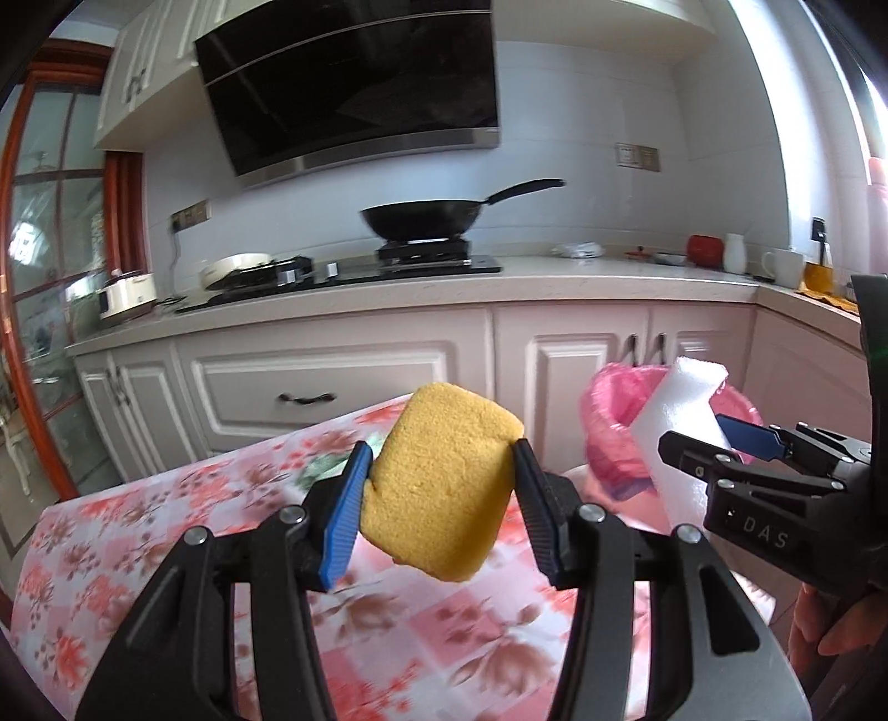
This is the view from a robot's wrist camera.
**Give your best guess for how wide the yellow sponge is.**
around 4.8 centimetres

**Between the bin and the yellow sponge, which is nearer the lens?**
the yellow sponge

